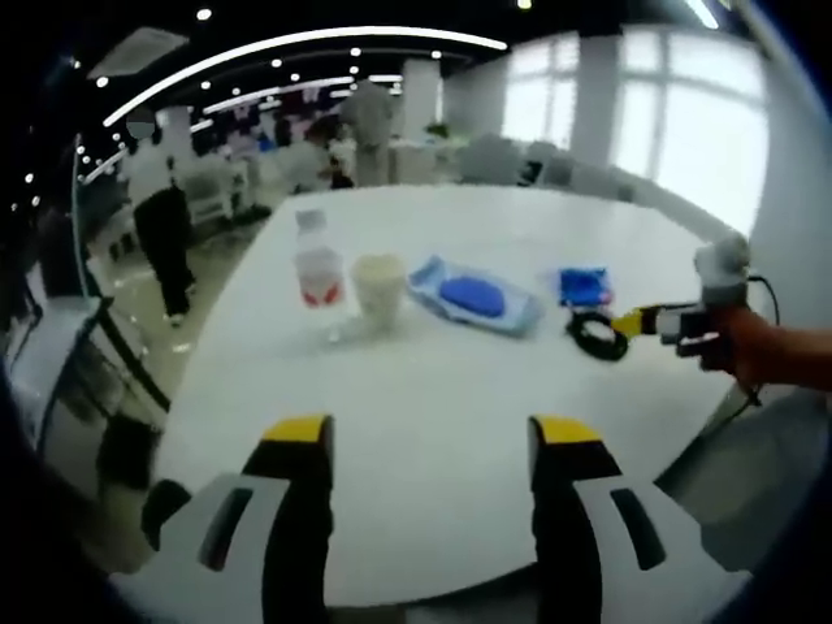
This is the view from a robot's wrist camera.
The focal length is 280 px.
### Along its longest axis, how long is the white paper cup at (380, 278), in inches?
4.0

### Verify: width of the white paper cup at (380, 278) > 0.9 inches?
Yes.

